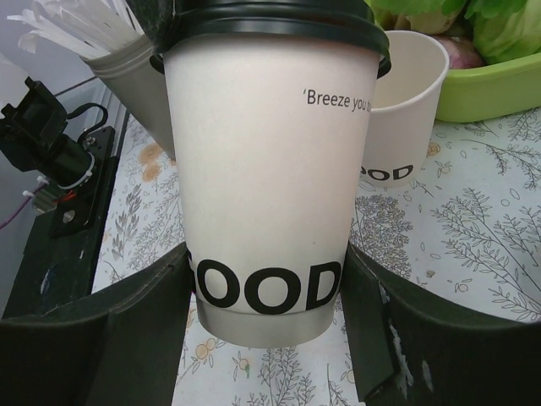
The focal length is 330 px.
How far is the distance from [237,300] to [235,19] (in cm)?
8.7

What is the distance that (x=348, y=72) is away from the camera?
98mm

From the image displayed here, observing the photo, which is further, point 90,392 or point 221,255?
point 221,255

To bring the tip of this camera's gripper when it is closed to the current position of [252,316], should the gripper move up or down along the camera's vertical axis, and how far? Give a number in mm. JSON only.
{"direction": "down", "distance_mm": 20}

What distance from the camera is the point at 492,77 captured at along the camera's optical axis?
245 mm

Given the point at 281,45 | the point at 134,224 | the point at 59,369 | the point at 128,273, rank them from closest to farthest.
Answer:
the point at 59,369, the point at 281,45, the point at 128,273, the point at 134,224

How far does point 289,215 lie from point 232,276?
1.15 inches

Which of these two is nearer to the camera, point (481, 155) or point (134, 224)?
point (481, 155)

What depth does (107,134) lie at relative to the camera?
530 millimetres

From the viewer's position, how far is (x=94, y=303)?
0.264ft

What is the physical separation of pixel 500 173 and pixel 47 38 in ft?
1.387

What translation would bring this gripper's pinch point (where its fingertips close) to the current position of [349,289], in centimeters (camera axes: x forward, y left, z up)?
(-2.3, -3.1, -1.2)

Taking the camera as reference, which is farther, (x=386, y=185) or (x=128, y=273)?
(x=128, y=273)

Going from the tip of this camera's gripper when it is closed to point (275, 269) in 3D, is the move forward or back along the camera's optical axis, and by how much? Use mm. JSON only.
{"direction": "back", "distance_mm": 38}

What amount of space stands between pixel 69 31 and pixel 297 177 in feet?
0.984

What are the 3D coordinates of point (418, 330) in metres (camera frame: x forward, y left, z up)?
(0.068, -0.030, -0.025)

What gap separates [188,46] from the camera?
95mm

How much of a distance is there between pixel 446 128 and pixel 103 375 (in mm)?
349

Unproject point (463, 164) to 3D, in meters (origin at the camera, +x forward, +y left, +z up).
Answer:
(0.298, -0.174, 0.038)

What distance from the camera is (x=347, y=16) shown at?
0.091 m

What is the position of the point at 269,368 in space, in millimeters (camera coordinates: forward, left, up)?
(261, 1, -128)

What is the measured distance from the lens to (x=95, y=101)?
2.054ft

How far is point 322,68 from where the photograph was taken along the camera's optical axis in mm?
93

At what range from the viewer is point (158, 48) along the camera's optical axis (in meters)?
0.104

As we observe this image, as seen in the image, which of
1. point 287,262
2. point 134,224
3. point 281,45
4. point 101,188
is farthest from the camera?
point 101,188

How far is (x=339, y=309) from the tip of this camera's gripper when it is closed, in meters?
0.146

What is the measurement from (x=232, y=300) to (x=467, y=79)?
0.808ft
